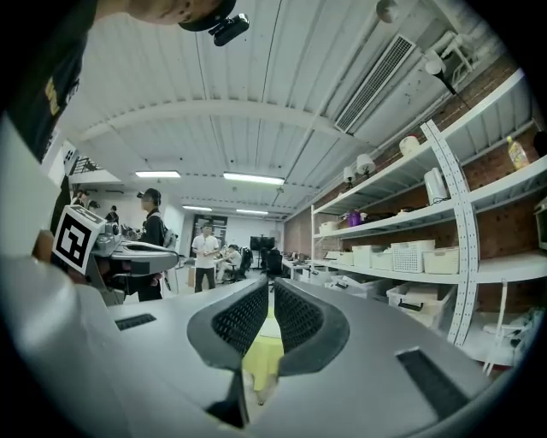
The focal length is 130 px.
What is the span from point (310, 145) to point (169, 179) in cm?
395.5

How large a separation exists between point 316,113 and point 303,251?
3734 millimetres

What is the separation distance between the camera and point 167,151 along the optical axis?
2100 millimetres

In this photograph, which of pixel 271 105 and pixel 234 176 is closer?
pixel 271 105

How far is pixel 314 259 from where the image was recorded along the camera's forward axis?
2074 mm

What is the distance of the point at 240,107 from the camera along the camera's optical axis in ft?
4.14

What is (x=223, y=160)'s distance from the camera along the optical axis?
255.2 cm

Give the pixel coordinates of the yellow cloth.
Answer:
(259, 364)

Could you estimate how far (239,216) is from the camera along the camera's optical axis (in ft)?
20.42

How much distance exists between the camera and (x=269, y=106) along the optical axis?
132.4cm

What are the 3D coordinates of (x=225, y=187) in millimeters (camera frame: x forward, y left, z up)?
(3914, 1519, 929)

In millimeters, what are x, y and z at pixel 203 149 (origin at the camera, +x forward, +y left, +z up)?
(2173, 1344, 1315)

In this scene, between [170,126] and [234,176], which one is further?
[234,176]

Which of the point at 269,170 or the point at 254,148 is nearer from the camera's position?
the point at 254,148

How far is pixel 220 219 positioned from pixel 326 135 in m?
5.61

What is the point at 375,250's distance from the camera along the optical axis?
1043 millimetres

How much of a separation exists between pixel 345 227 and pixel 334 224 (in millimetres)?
234

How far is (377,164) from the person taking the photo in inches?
62.85
